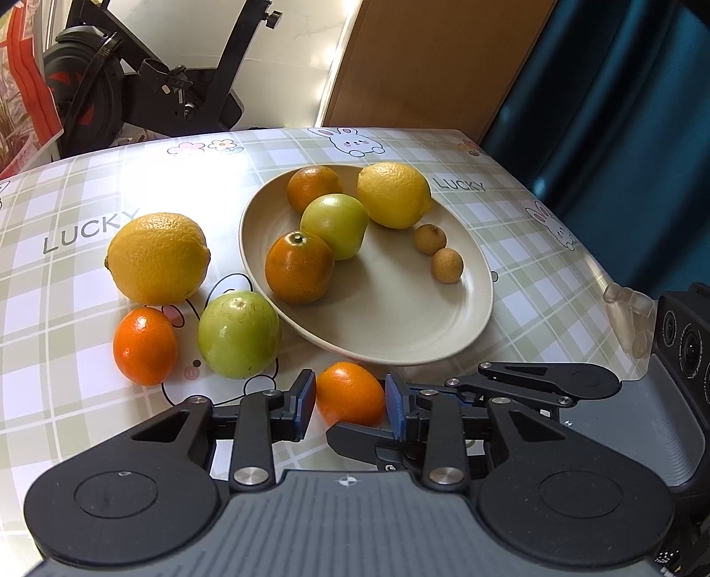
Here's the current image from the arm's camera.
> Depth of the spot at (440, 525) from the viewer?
1.8 inches.
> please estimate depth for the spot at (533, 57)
15.6 inches from the camera.
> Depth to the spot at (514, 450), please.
The camera is 2.5 inches from the spot at (514, 450).
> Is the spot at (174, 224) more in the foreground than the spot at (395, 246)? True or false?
true
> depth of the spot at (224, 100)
Around 28.5 inches.
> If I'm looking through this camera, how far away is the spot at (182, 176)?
I'd estimate 9.8 inches.
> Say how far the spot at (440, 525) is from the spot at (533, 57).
I'd say 25.6 inches.
